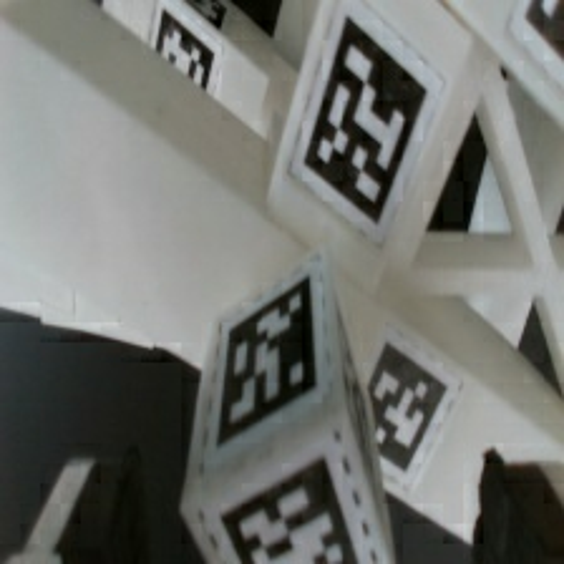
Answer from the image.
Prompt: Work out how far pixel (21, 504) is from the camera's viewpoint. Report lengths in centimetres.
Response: 25.1cm.

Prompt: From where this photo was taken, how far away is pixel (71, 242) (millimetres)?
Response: 89mm from the camera.

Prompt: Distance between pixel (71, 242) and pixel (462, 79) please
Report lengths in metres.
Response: Estimated: 0.089m.

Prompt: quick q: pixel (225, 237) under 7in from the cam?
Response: yes

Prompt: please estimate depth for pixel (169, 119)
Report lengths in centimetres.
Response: Roughly 8.9cm from the viewpoint.

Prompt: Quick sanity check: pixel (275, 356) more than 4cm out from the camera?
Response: yes

